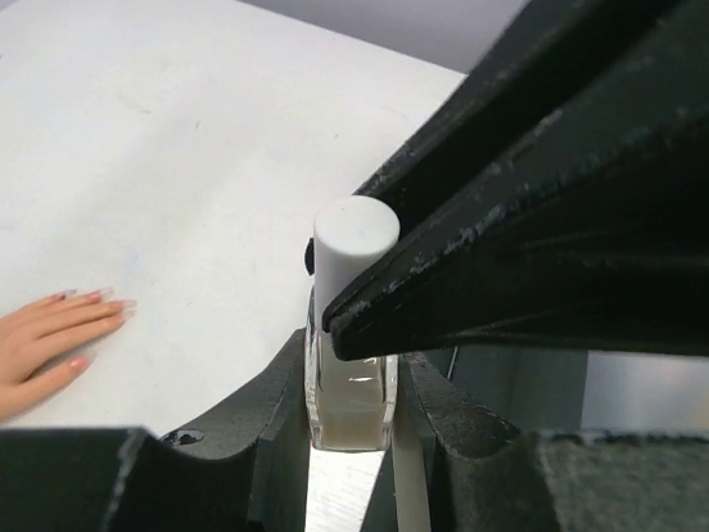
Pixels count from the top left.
Question: What is the distance between the camera and the spot at pixel x=143, y=153?
[A] 169.6 centimeters [B] 100.6 centimeters [C] 35.4 centimeters [D] 59.7 centimeters
Answer: [D] 59.7 centimeters

Question: How far off is the small bottle near x=352, y=397 from whoever took this picture?
[A] 2.1 centimeters [B] 3.7 centimeters [C] 12.0 centimeters [D] 6.7 centimeters
Answer: [C] 12.0 centimeters

Question: Please report the distance between the lens and the spot at pixel x=227, y=514.
[A] 5.2 centimeters [B] 10.0 centimeters [C] 2.7 centimeters
Answer: [A] 5.2 centimeters

Question: Estimate how far from the lens the spot at pixel x=379, y=89 is.
[A] 377.1 centimeters [B] 71.6 centimeters [C] 124.5 centimeters [D] 216.7 centimeters
Answer: [B] 71.6 centimeters

Question: What's the range from the camera to the spot at pixel x=35, y=208?
[A] 30.9 centimeters [B] 92.4 centimeters [C] 53.4 centimeters
Answer: [C] 53.4 centimeters

